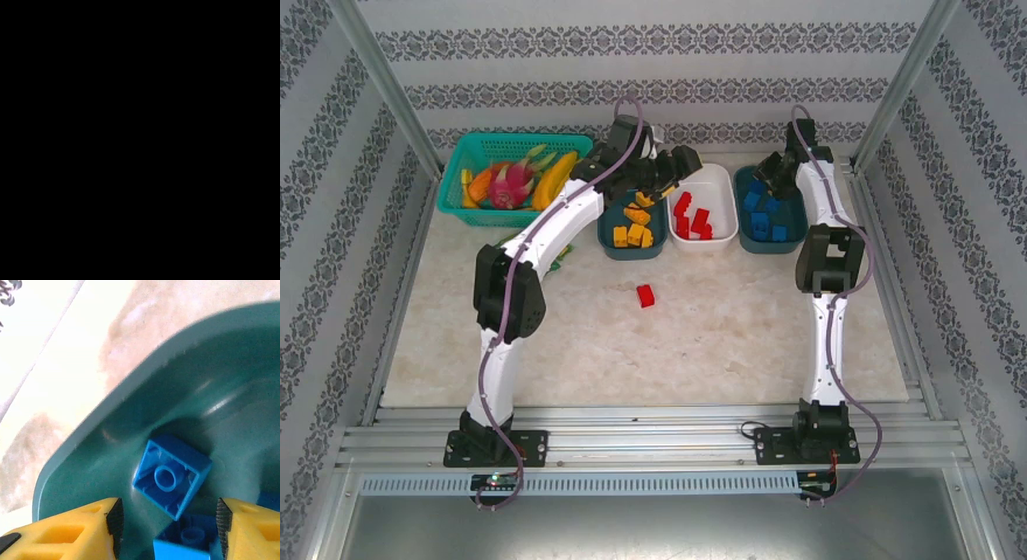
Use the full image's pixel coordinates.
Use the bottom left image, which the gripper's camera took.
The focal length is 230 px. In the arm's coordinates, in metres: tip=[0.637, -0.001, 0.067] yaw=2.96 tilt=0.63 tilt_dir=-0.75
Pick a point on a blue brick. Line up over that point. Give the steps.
Blue brick: at (172, 475)
Spot straight below the gripper: (198, 485)
Offset right in the image ~ -0.017 m
Offset up in the image ~ 0.002 m
Image right, in the arm's axes = (cos(yaw), sin(yaw)) = (cos(2.96), sin(2.96)) = (-0.984, 0.181)
Image up, in the arm's axes = (-sin(yaw), cos(yaw)) = (-0.181, -0.984)
Move = offset right * image right + offset up * image up = -0.017 * (-0.984, 0.181) + 0.002 * (-0.181, -0.984) = (0.016, -0.005) m
New position = tip + move = (0.637, -0.001) + (0.016, -0.005) = (0.653, -0.006) m
Distance to move = sqrt(0.016**2 + (-0.005)**2) = 0.017 m
Already lined up (within 0.02 m)? 0.017 < 0.02, so yes
